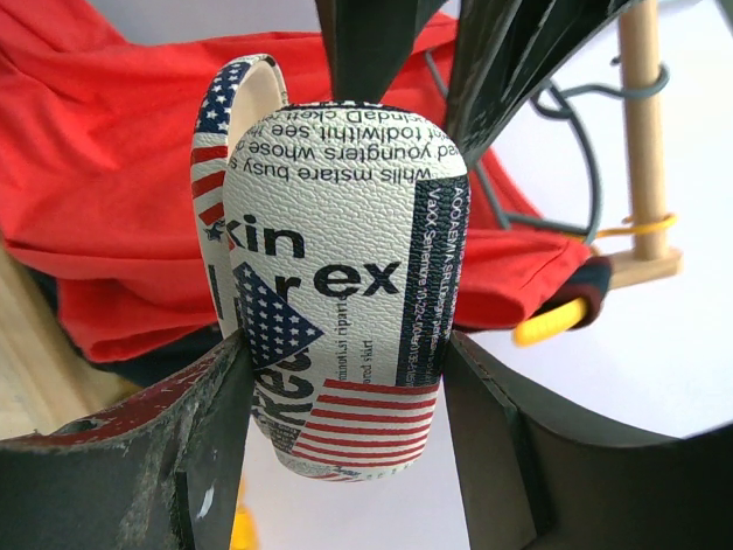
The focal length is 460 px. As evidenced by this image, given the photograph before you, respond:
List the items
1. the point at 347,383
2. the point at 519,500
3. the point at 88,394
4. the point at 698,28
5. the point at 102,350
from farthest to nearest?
the point at 698,28 → the point at 88,394 → the point at 102,350 → the point at 347,383 → the point at 519,500

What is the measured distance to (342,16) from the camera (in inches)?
7.56

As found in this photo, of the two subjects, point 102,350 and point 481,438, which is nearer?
point 481,438

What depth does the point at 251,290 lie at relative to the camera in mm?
115

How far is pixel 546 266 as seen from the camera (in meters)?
0.267

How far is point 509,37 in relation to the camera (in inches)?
6.09

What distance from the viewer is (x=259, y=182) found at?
98 millimetres

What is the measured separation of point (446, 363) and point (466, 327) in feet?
0.491

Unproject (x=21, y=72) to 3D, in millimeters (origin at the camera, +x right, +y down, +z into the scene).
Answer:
(-270, -158, 355)

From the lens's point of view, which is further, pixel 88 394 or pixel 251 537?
pixel 251 537

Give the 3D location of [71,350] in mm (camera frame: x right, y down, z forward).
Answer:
(-242, 62, 371)

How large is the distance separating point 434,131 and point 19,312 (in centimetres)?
37.8

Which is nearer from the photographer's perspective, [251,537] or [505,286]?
[505,286]

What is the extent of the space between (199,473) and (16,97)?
39.9 centimetres

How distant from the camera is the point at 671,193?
26.75 inches

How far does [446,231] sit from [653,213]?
0.385 m

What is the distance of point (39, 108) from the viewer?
0.364m

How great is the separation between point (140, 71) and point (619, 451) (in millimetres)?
458

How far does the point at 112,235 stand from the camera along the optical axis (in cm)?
31.9

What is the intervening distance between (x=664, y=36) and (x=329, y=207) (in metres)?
0.883

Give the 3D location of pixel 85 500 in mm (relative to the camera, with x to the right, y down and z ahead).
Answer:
(-33, 26, 53)

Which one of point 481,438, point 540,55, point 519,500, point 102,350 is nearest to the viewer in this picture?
point 519,500

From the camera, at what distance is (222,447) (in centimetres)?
10.3
